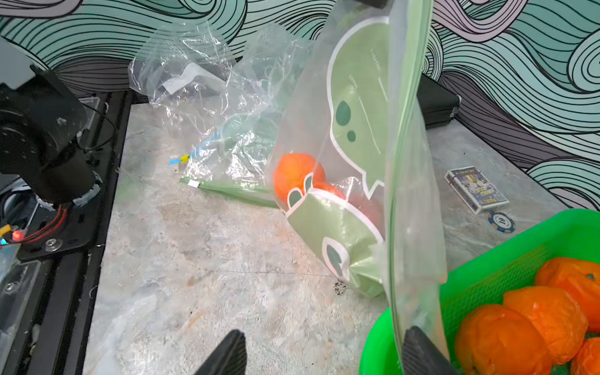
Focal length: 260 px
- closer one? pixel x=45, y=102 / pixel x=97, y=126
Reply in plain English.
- Pixel x=45, y=102 sits closer.
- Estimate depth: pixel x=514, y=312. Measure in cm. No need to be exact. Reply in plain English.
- That's 23 centimetres.
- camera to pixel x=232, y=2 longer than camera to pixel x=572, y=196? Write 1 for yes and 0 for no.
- 1
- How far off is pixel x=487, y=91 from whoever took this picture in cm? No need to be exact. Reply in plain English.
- 58 centimetres, roughly.
